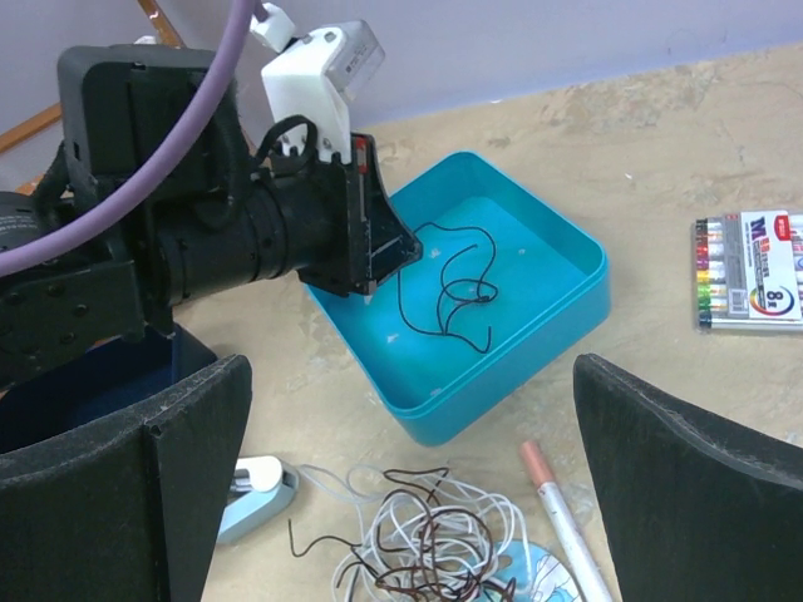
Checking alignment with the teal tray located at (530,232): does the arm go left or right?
right
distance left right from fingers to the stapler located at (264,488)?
10.6 cm left
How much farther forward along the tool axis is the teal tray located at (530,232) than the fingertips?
26.3 cm
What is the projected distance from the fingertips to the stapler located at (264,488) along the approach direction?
6.0 cm
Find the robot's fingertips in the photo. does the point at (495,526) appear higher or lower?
lower
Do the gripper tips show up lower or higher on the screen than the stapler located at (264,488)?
higher
